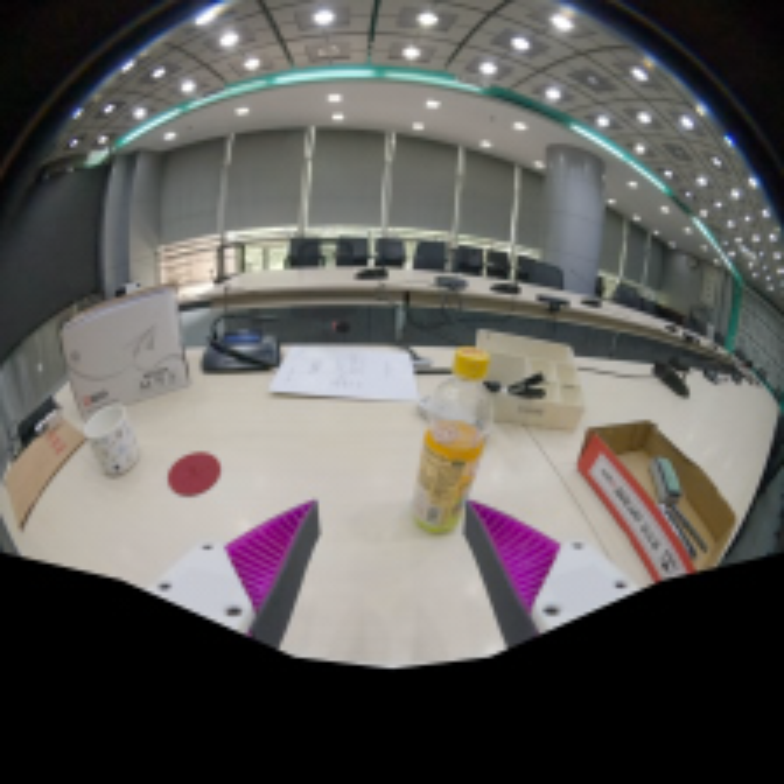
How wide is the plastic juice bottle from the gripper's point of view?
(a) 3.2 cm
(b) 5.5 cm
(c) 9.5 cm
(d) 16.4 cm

b

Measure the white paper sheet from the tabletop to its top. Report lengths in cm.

2.0 cm

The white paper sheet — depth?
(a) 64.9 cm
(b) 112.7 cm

a

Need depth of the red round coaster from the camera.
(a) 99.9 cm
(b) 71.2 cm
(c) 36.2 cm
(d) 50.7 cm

c

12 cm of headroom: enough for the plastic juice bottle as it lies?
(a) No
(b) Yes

a

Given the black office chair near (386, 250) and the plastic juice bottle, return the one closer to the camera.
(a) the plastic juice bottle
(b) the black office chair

a

